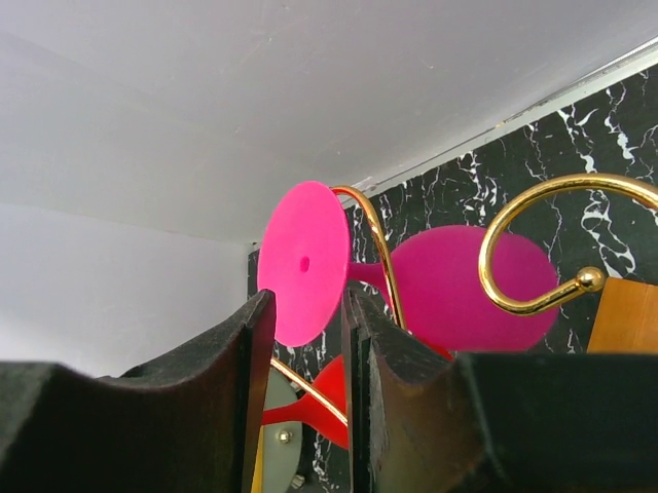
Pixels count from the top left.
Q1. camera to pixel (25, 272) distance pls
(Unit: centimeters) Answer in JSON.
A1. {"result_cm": 70.3}

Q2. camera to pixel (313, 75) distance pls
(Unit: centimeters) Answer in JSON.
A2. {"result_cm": 45.4}

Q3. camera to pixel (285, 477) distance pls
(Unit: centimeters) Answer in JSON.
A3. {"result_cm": 63.5}

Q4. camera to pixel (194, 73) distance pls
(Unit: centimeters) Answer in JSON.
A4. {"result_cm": 45.0}

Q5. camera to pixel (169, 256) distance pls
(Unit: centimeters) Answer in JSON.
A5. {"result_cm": 87.5}

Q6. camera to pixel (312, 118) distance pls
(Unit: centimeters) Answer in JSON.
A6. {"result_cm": 52.9}

